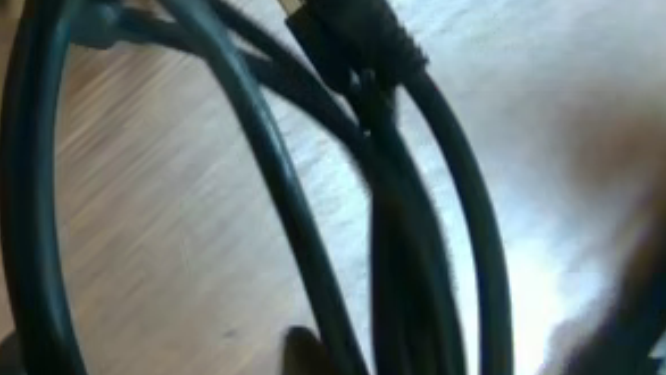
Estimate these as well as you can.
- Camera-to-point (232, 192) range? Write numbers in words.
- twenty-one centimetres
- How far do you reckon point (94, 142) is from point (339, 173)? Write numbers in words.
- eight centimetres
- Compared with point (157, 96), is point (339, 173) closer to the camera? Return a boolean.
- false
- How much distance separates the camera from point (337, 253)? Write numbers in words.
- twenty-five centimetres
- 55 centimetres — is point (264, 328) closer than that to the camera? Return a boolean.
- true
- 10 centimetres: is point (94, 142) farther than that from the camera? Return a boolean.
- true
